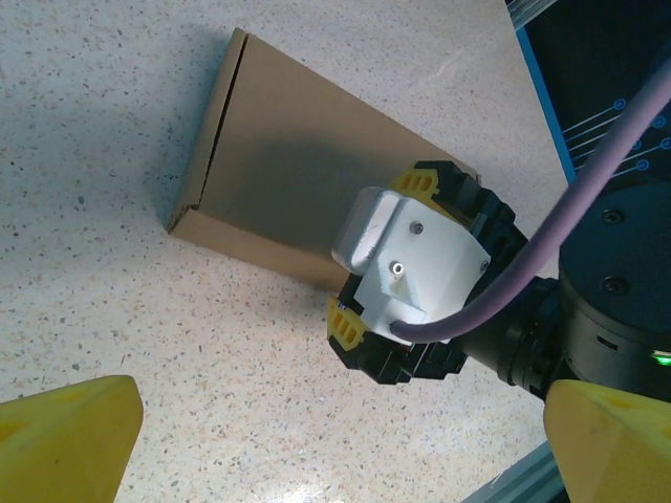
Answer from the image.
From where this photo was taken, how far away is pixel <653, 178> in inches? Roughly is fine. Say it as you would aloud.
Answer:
twenty-five inches
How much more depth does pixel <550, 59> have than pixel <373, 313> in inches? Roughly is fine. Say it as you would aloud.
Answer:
twenty-three inches
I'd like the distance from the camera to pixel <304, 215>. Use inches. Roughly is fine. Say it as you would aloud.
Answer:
twelve inches
